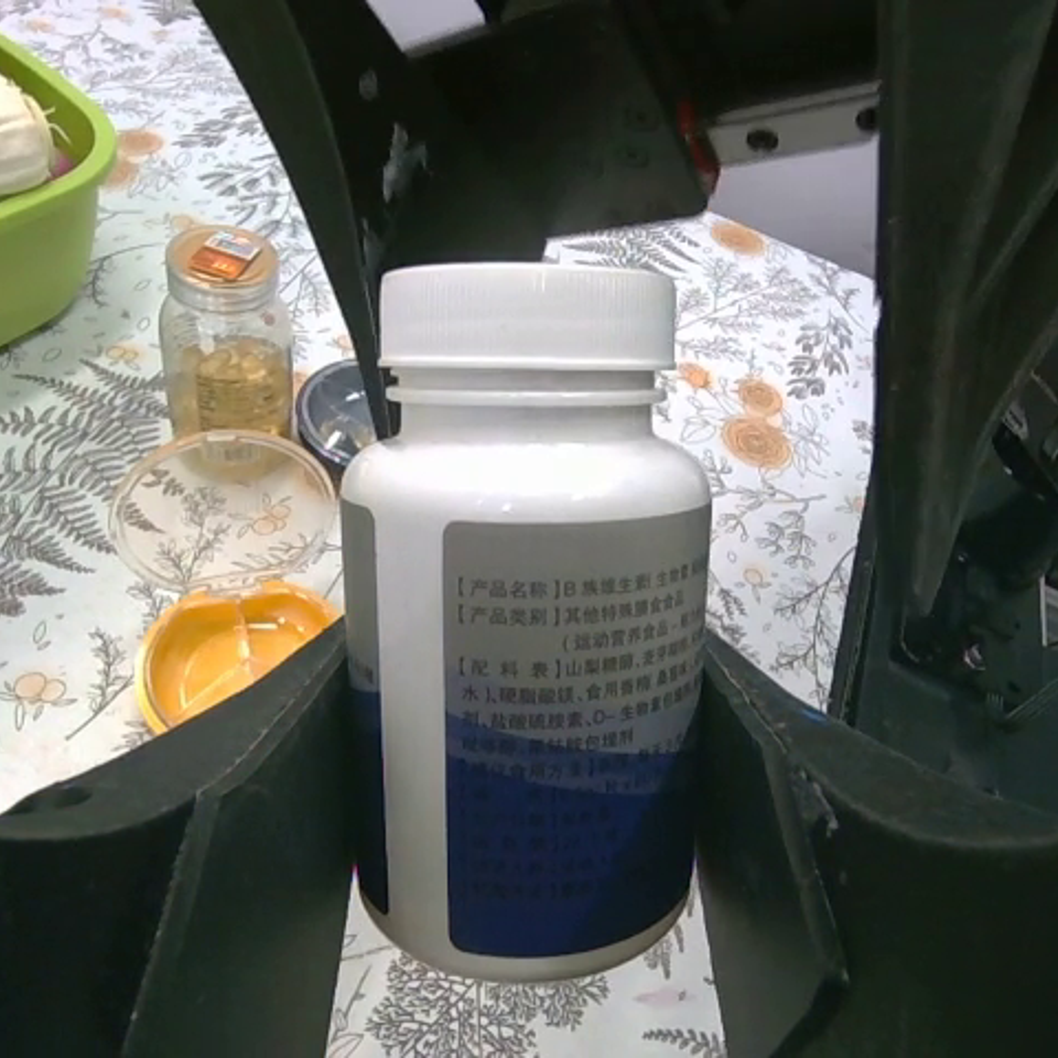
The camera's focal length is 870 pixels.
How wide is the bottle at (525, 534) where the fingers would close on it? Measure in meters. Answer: 0.045 meters
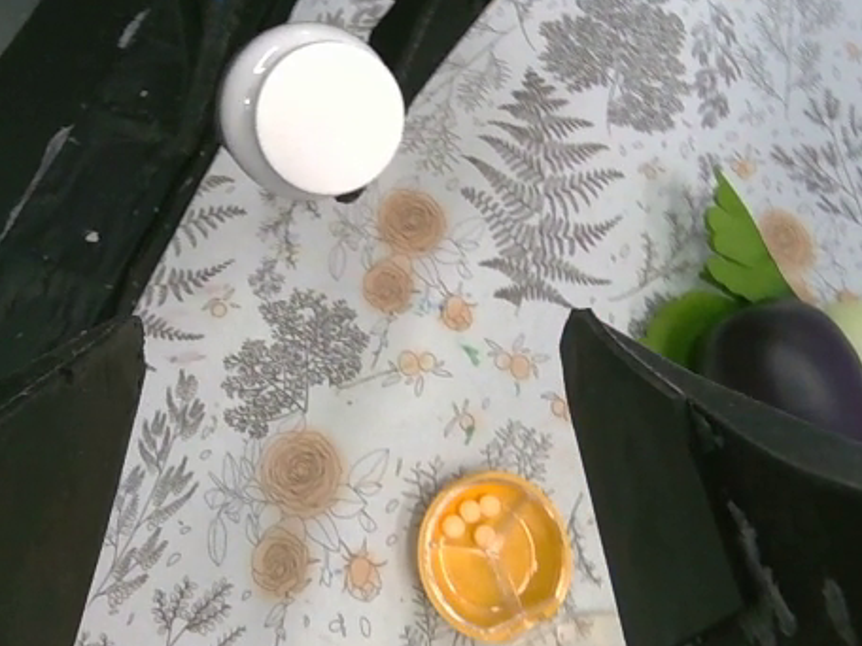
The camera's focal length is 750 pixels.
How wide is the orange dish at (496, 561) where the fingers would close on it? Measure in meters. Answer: 0.073 meters
